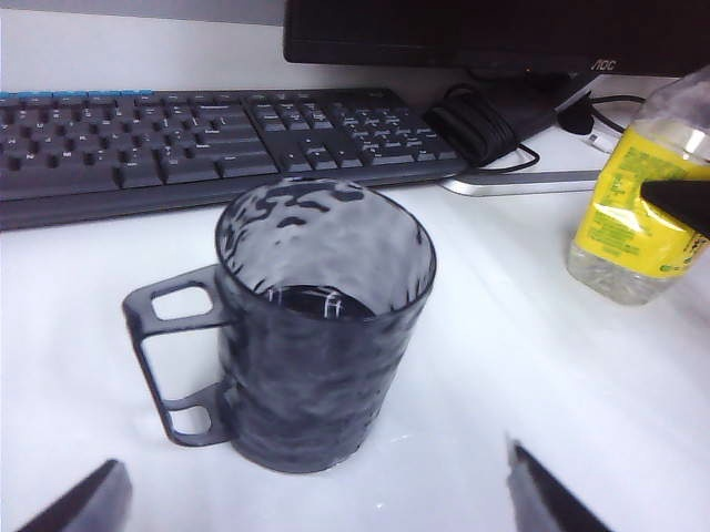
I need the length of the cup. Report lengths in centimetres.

11.8 cm

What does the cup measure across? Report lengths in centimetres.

8.0 cm

